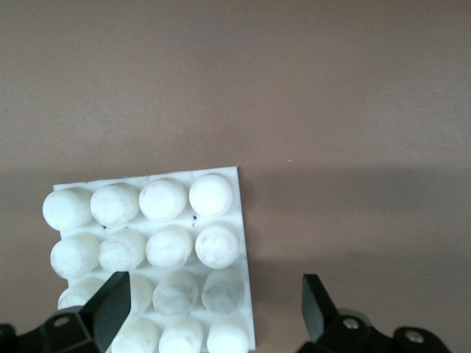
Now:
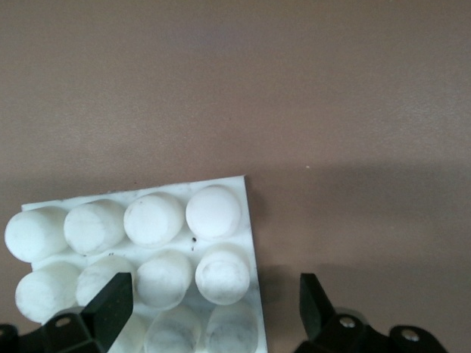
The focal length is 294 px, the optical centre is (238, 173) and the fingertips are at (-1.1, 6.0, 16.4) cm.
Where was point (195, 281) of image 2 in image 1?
[195, 249]
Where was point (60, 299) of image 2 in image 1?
[86, 261]
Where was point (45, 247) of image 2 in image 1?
[75, 219]
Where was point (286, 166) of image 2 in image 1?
[272, 160]
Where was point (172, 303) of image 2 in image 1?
[176, 266]
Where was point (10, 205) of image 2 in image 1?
[44, 185]
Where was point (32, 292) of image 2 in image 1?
[63, 254]
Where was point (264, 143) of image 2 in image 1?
[254, 140]
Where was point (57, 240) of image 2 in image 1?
[84, 214]
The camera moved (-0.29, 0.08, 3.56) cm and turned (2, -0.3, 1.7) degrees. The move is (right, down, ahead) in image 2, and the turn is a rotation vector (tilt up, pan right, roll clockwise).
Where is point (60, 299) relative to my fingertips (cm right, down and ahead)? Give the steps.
In image 1: (86, 261)
Lens distortion: small
With the camera's turn undone = (86, 261) rotated by (-2, 0.3, -1.7) degrees = (89, 277)
Parallax in x = 89 − 60 = 29 px
Pixels from centre = 89 − 238 = -149 px
Depth = (focal length × move right − pixels from centre × move ahead) / parallax = (294 × (-0.29) − (-149) × 3.56) / 29 = (-85.26 − (-530.44)) / 29 = 445.18 / 29 = 15.4 cm
Right of the camera ≈ -9.5 cm
Down from the camera ≈ 6.7 cm
From the fingertips = (right, down, depth) − fingertips = (-9.5, 6.7, 15.4) − (-1.1, 6.0, 16.4) = (-8.4, 0.7, -1.0) cm
Would the fingertips close on that exact spot? no
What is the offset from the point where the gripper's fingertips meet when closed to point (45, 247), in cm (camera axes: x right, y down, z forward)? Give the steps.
In image 1: (75, 219)
Lens distortion: small
With the camera's turn undone = (75, 219) rotated by (-2, 0.3, -1.7) degrees = (78, 234)
Parallax in x = 78 − 45 = 33 px
Pixels from centre = 78 − 238 = -160 px
Depth = (focal length × move right − pixels from centre × move ahead) / parallax = (294 × (-0.29) − (-160) × 3.56) / 33 = (-85.26 − (-569.6)) / 33 = 484.34 / 33 = 14.7 cm
Right of the camera = (x − centre x) × depth / focal length = (45 − 238) × 14.7 / 294 = -9.7 cm
Down from the camera = (y − centre y) × depth / focal length = (247 − 173) × 14.7 / 294 = 3.7 cm
From the fingertips = (right, down, depth) − fingertips = (-9.7, 3.7, 14.7) − (-1.1, 6.0, 16.4) = (-8.6, -2.3, -1.7) cm
Would the fingertips close on that exact spot? no
